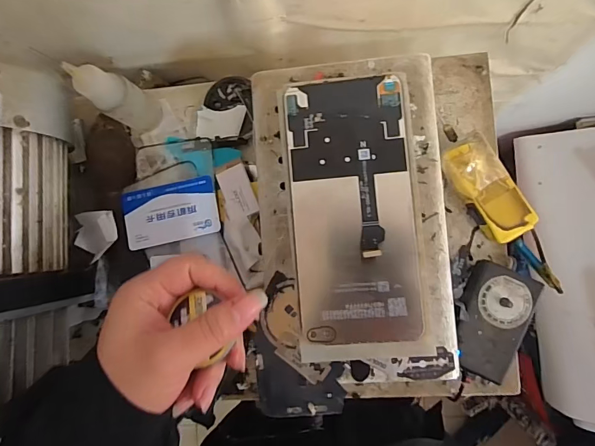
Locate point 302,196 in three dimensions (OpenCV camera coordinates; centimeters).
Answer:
(0.3, -1.6, 24.2)

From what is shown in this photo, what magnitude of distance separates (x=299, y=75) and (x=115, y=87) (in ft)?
0.490

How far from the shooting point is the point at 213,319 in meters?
0.231

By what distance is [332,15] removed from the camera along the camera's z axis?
0.392 meters

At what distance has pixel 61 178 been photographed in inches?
13.04

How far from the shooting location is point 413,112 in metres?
0.290

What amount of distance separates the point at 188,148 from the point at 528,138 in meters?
0.731

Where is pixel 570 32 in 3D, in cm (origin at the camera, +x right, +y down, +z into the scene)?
(31.0, -21.6, 45.2)

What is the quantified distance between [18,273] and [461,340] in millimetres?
341

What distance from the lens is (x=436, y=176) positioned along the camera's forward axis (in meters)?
0.288

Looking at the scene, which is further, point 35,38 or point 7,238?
point 35,38

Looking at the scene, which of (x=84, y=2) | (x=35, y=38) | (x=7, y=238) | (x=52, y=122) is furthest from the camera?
(x=35, y=38)

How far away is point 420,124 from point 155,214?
0.238 metres

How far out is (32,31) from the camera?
390 millimetres

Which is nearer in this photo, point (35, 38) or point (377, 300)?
point (377, 300)

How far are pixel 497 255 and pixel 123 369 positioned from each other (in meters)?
0.308

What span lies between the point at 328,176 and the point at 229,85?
19.7 centimetres

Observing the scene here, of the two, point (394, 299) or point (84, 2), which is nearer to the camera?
point (394, 299)

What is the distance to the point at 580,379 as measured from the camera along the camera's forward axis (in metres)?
0.786

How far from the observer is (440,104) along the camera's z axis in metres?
0.365

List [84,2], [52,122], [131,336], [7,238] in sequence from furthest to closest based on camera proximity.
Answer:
1. [84,2]
2. [52,122]
3. [7,238]
4. [131,336]

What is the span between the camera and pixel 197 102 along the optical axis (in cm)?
39.4

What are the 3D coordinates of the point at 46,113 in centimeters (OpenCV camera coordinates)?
(-19.5, -8.5, 30.9)
